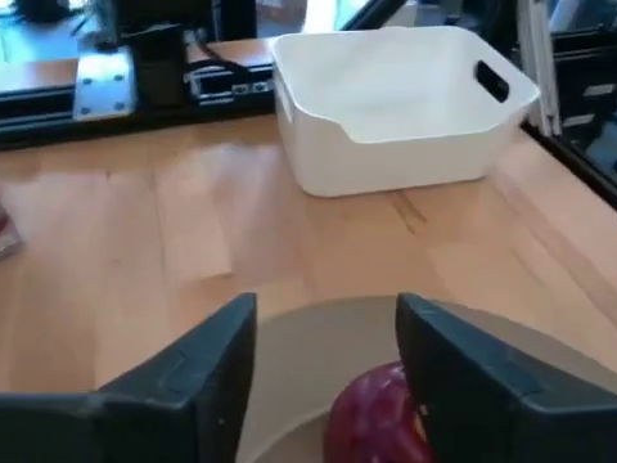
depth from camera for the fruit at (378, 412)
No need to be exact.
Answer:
15 centimeters
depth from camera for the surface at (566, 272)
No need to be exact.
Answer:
32 centimeters
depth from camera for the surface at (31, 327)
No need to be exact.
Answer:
25 centimeters
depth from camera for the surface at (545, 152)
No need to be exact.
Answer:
42 centimeters
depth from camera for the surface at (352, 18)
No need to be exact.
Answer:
41 centimeters
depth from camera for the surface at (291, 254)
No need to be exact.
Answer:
31 centimeters
